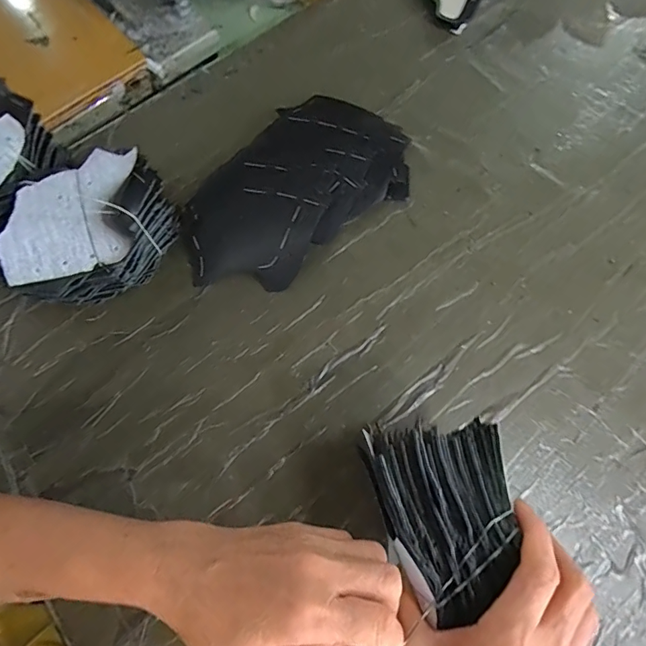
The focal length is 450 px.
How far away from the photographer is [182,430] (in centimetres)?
39.6

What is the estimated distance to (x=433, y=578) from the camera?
0.251 m

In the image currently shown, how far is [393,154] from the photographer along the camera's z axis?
0.466 meters

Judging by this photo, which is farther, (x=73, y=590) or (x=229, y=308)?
(x=229, y=308)

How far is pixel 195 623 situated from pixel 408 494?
0.139 m

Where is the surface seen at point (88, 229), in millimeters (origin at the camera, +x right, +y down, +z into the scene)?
(-196, -78, 373)

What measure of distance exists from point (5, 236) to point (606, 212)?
1.866 feet

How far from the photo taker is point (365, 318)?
43.4 centimetres

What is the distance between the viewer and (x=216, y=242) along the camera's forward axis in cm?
44.3

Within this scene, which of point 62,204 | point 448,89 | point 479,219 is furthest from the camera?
point 448,89

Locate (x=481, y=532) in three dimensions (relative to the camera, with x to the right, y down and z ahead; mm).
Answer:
(94, 123, 263)

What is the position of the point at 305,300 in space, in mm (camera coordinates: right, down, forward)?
(-18, -22, 441)

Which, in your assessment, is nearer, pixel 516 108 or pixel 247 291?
pixel 247 291

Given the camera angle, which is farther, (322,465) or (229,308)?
(229,308)

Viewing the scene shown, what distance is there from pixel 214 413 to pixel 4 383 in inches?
7.83

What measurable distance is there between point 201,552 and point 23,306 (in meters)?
0.329

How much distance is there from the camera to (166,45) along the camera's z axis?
568 mm

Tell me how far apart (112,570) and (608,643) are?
0.360 metres

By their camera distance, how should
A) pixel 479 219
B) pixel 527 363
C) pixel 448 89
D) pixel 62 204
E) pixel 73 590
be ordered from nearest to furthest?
pixel 73 590, pixel 62 204, pixel 527 363, pixel 479 219, pixel 448 89

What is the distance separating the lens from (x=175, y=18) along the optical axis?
0.580 metres

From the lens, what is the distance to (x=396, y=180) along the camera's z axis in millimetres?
473

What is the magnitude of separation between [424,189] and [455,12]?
10.04 inches

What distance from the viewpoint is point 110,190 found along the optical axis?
1.262 feet
